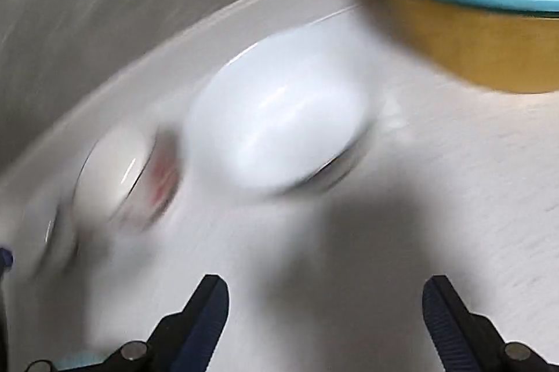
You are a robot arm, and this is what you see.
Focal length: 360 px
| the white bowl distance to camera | 34.5cm. |
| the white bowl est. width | 21.5cm. |
